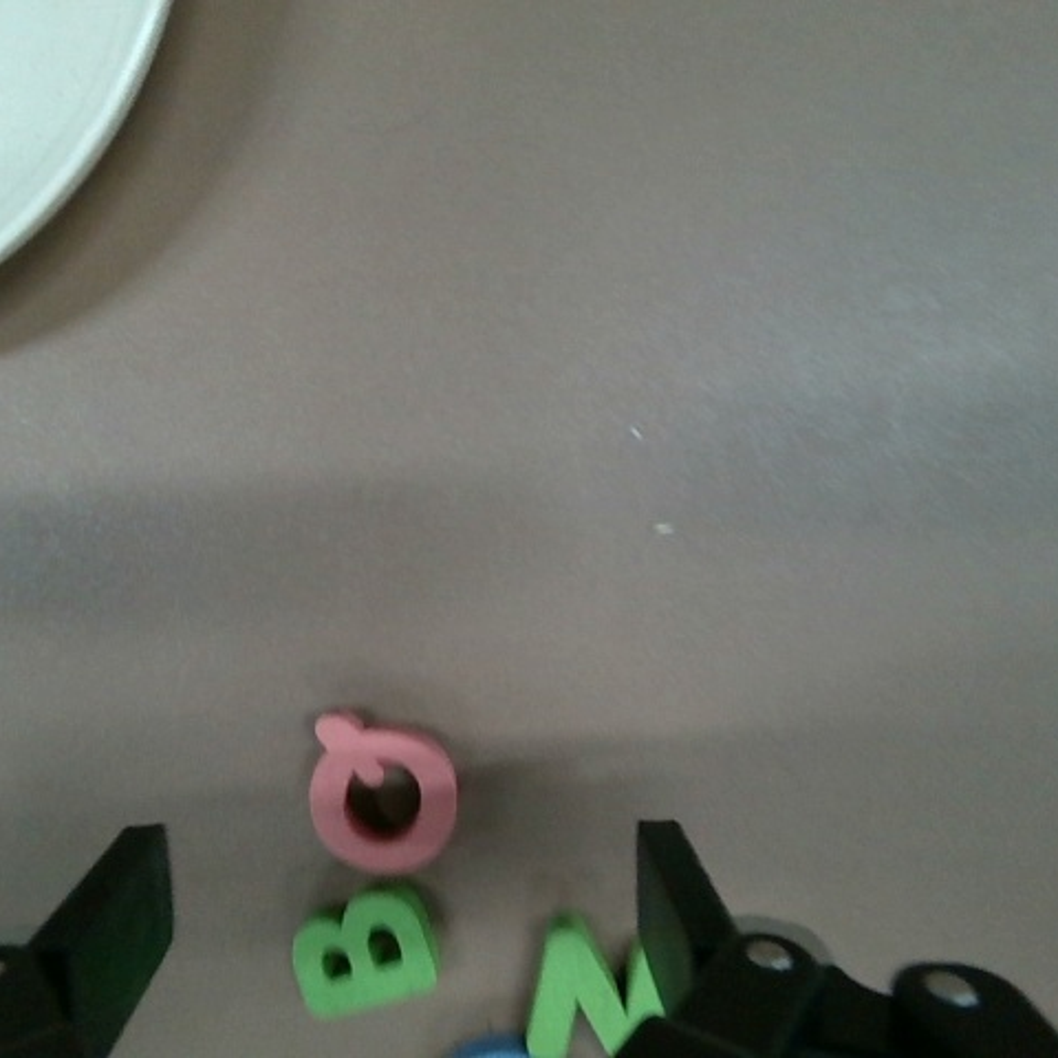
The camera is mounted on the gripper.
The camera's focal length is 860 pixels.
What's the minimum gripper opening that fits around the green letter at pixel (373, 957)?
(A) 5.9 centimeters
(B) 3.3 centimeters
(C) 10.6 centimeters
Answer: B
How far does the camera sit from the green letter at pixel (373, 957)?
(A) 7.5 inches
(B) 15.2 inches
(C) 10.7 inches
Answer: A
